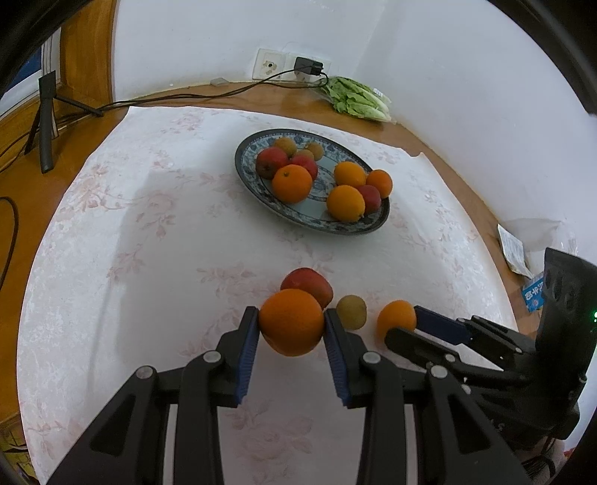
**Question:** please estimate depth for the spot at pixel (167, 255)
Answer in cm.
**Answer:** ~15.1 cm

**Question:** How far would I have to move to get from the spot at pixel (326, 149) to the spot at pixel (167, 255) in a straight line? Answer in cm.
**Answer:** ~23.9 cm

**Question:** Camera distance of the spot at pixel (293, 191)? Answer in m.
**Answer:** ~0.188 m

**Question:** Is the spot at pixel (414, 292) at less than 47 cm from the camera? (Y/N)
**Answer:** Y

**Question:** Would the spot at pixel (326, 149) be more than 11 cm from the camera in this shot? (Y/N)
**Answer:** Y

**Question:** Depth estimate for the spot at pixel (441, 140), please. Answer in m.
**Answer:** ~0.526 m

